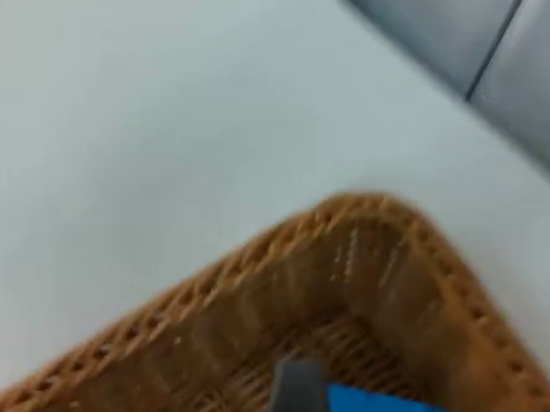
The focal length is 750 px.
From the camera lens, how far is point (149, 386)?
1.073 feet

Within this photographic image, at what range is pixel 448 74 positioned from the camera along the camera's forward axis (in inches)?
18.02

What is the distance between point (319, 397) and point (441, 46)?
1.239ft

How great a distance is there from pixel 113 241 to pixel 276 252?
109mm

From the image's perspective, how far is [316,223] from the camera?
12.68 inches

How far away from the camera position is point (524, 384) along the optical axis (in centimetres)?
30.3

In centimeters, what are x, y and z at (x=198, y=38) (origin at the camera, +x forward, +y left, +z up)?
(43.0, 4.4, 9.6)

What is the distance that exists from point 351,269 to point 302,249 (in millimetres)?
37

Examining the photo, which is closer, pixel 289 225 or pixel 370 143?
pixel 289 225

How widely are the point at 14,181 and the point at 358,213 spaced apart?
0.191 metres

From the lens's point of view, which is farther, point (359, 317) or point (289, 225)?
point (359, 317)

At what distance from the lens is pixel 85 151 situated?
40.3 centimetres

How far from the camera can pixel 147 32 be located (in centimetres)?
43.1

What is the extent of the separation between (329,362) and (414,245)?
0.244ft

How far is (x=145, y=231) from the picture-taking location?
0.389 m

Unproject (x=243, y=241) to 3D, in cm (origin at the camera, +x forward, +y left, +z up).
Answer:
(38.8, 1.7, -1.9)

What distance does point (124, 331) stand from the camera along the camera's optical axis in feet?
0.999

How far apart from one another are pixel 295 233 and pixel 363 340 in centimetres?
7.3

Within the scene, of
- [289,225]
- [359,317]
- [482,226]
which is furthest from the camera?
[482,226]

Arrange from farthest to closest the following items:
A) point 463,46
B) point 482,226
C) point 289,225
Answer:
point 463,46
point 482,226
point 289,225

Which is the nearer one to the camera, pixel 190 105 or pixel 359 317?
pixel 359 317

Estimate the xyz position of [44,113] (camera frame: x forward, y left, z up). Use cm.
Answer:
(41.1, 12.7, 5.1)

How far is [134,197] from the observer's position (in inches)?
15.56
